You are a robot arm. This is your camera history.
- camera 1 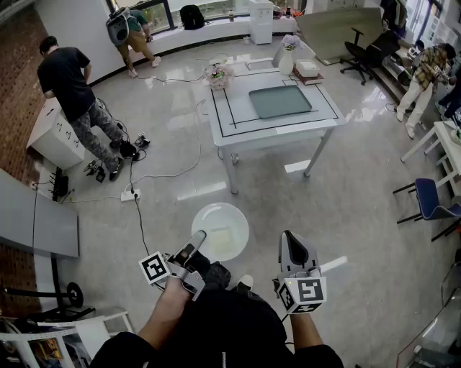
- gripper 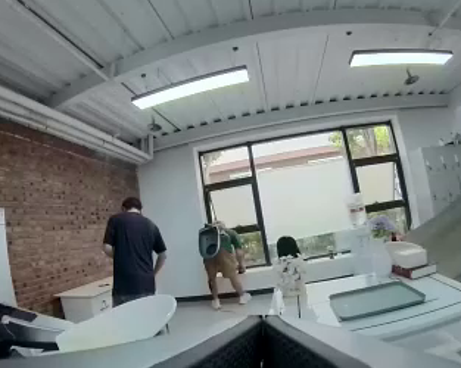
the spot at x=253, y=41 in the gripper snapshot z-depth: 183 centimetres
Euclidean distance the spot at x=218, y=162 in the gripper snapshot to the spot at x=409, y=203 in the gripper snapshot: 353 centimetres
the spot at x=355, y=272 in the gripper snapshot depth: 271 centimetres
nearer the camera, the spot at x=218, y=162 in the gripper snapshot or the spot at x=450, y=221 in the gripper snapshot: the spot at x=450, y=221 in the gripper snapshot
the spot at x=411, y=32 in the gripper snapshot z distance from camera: 173 centimetres
